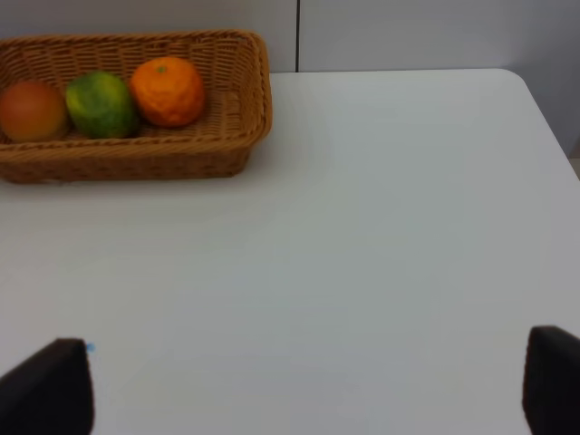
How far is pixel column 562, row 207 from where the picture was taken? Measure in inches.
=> 20.3 inches
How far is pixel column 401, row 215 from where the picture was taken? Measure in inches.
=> 19.8 inches
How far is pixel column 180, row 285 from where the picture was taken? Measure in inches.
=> 17.7 inches
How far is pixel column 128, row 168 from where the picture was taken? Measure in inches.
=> 19.9 inches
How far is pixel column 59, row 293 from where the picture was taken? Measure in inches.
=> 17.4 inches
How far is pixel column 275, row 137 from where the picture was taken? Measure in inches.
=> 22.6 inches
